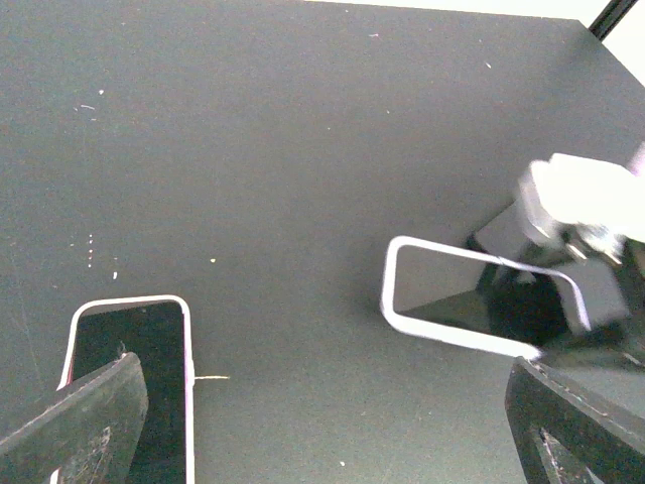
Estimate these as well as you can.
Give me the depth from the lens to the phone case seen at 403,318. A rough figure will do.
Its depth is about 32 centimetres.
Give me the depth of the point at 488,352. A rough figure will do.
Its depth is about 34 centimetres.
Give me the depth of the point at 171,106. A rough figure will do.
Its depth is about 40 centimetres.
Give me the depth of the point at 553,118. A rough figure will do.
Its depth is about 55 centimetres.
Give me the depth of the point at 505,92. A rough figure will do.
Its depth is about 55 centimetres.
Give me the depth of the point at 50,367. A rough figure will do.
Its depth is about 26 centimetres.
